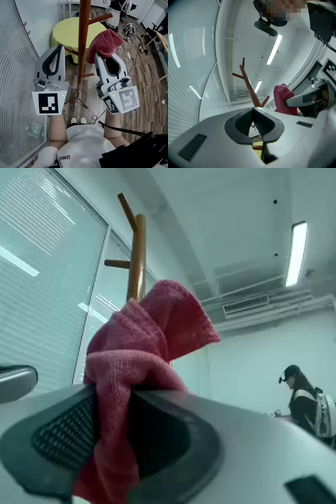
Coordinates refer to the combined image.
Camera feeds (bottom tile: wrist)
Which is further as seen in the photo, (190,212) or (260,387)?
(260,387)

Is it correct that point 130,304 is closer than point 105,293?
Yes

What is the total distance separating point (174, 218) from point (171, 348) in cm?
218.1

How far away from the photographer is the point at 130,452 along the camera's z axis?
10.2 centimetres

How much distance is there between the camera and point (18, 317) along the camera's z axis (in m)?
0.405

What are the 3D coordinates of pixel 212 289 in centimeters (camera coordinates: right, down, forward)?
(81.1, -79.9, 299.9)

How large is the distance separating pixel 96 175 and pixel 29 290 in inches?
45.82

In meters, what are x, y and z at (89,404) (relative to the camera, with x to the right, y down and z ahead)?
(-0.041, 0.040, 0.084)

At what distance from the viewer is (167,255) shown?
1.990m

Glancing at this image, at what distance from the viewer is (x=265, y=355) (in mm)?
3068

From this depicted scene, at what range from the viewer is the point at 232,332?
3452mm

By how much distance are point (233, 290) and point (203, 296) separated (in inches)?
21.58

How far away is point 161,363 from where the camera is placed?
0.102m

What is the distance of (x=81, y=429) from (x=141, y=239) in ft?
1.144

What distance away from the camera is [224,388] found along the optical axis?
3.198 m

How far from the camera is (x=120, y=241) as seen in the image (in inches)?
41.62

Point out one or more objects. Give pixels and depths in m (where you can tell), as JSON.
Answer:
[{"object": "person", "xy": [308, 403]}, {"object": "pole", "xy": [136, 259], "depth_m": 0.288}, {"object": "red cloth", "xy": [133, 364], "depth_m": 0.096}]

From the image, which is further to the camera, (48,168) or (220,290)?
(220,290)
